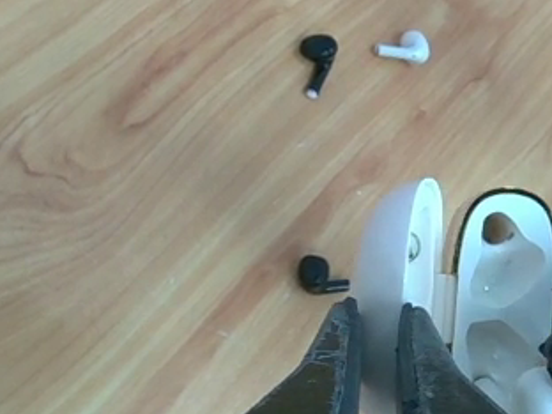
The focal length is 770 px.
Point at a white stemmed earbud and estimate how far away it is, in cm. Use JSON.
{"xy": [414, 53], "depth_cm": 42.1}
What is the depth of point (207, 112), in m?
0.350
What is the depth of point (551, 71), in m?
0.505
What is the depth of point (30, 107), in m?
0.303
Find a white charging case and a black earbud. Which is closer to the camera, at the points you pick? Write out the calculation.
White charging case: pixel (487, 301), depth ≈ 17.0 cm
Black earbud: pixel (321, 46), depth ≈ 38.3 cm
Depths: 17.0 < 38.3
Closer to the camera: white charging case
